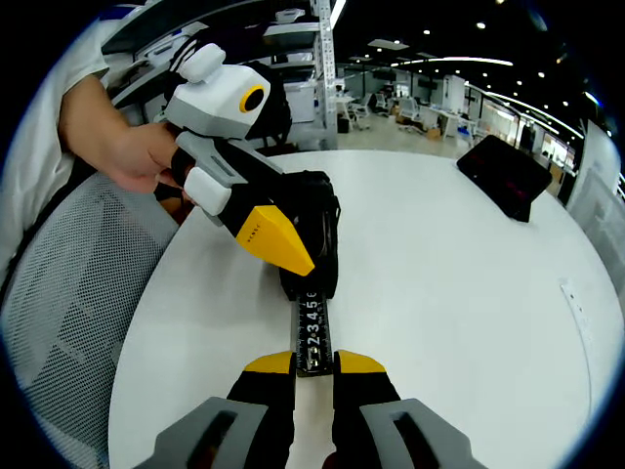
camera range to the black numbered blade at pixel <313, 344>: 5 in
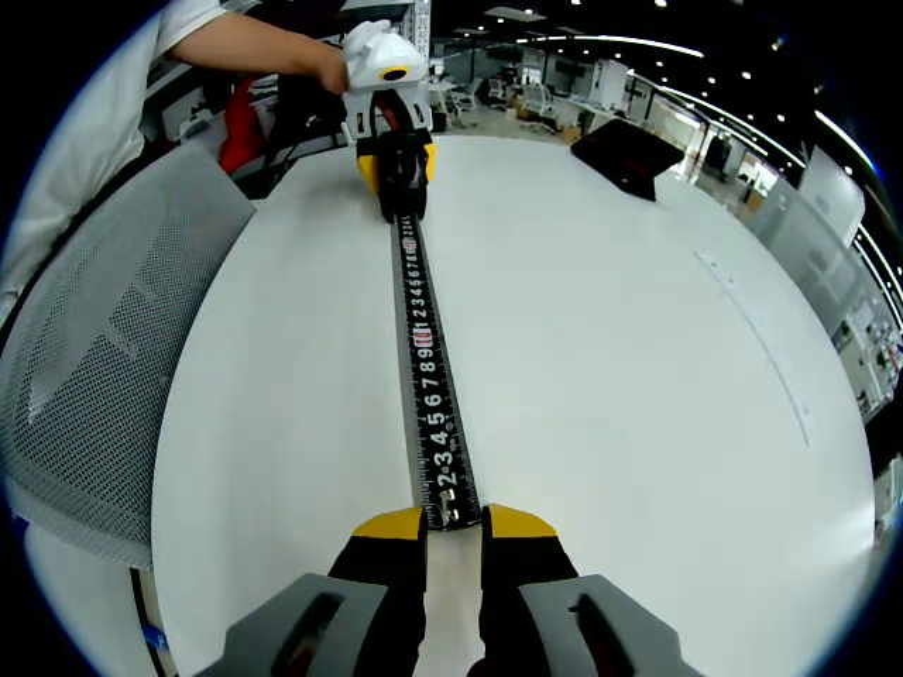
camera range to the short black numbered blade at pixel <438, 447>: 5 in
